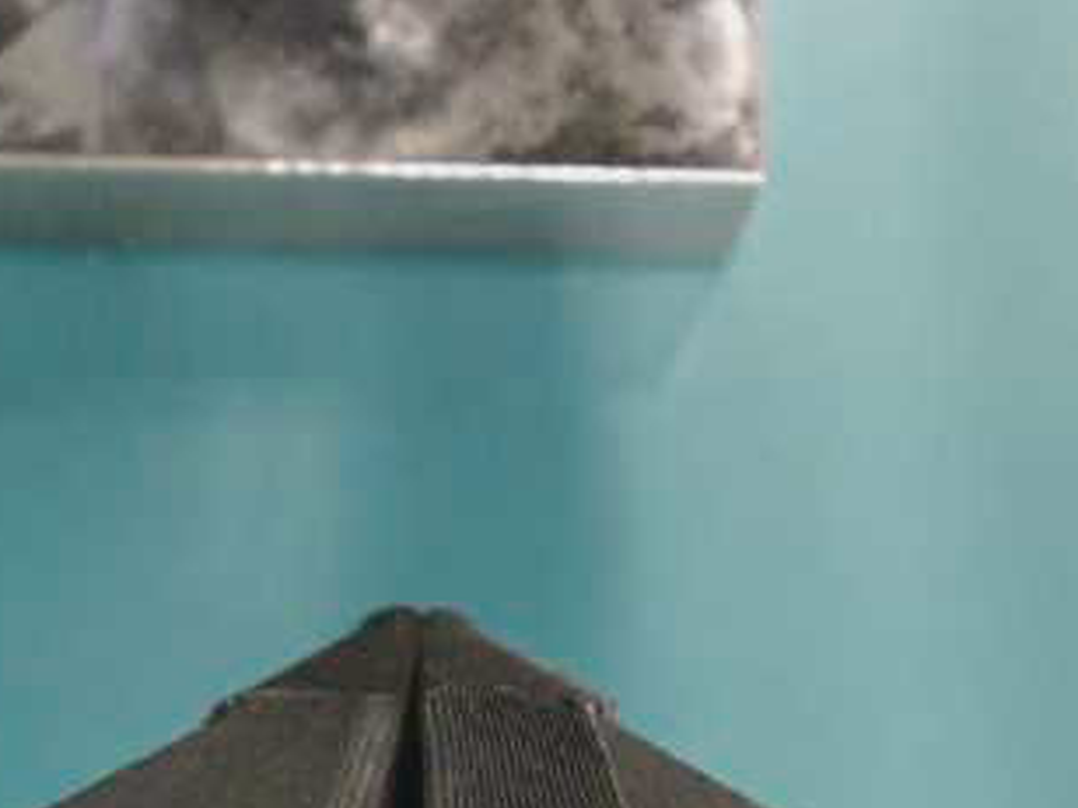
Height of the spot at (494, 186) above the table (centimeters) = 2
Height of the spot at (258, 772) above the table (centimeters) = 15
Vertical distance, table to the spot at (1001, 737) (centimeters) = 0
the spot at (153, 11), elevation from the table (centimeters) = 2
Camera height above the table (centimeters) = 25
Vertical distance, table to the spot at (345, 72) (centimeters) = 2
